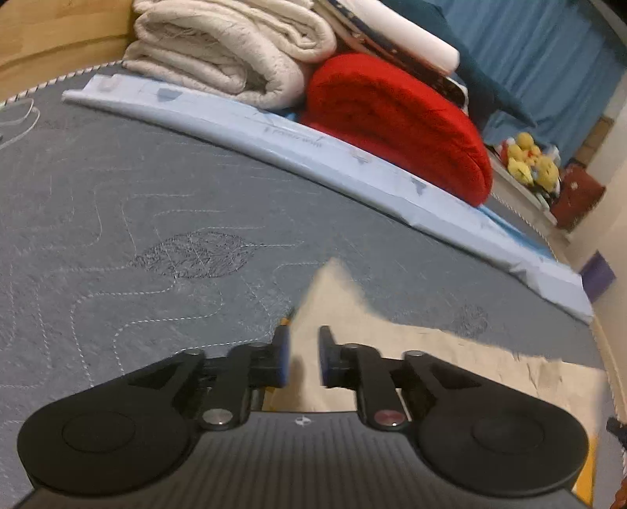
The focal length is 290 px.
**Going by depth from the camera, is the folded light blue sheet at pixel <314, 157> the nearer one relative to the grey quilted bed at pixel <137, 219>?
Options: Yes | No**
No

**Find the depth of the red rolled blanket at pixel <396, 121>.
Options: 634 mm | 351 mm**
634 mm

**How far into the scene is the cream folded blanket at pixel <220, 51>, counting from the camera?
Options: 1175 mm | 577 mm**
577 mm

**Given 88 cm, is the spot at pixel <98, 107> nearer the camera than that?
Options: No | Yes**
Yes

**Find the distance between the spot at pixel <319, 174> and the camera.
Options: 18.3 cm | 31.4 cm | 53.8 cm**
53.8 cm

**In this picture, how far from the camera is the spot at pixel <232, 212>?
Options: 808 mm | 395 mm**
395 mm

